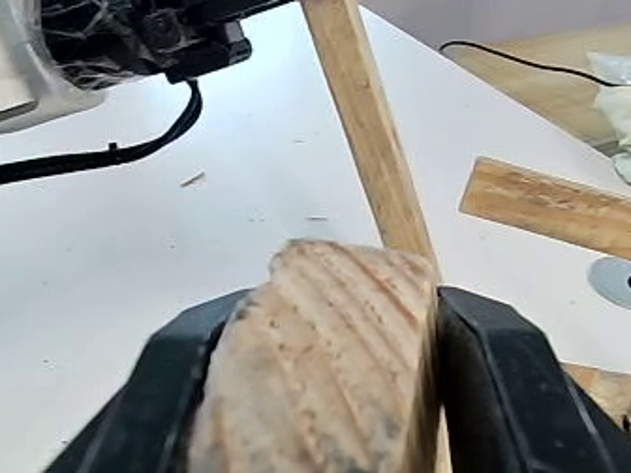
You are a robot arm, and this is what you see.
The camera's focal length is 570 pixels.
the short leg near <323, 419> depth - 0.06 metres.
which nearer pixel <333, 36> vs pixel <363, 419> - Pixel <363, 419>.
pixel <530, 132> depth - 0.63 metres.
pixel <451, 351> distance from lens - 0.08 metres.
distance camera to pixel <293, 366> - 0.07 metres.
